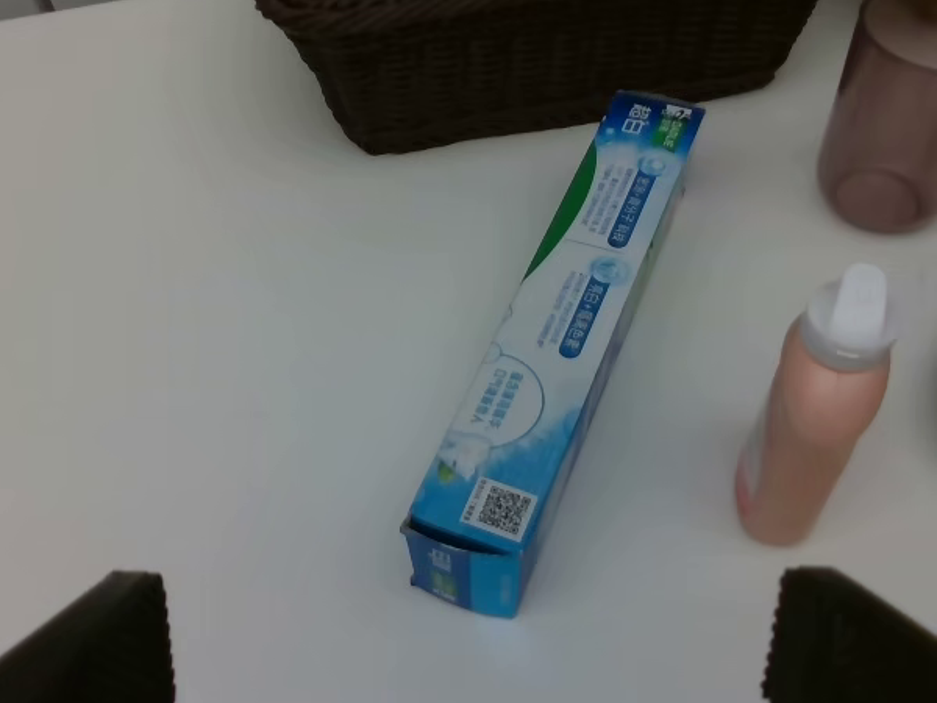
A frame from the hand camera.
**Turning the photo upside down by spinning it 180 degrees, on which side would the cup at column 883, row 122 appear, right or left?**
left

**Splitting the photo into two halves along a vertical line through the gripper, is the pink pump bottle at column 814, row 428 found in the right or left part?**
right

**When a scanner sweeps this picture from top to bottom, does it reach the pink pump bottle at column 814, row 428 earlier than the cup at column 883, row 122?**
no

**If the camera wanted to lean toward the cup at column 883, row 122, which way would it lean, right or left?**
right

